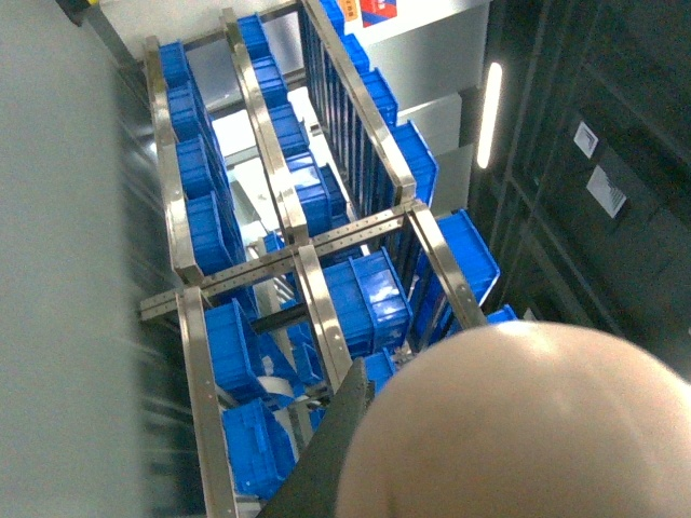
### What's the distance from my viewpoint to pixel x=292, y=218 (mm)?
2016 mm.

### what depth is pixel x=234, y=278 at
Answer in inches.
Somewhere near 82.0 in.

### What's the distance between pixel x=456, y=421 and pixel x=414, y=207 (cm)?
I'd say 199.7 cm.

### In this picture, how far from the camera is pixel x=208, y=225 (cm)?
Pixel x=208, y=225 sits about 214.4 cm away.

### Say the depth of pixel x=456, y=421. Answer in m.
Around 0.068 m.

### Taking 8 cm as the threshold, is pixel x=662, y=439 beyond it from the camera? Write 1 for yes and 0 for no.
0

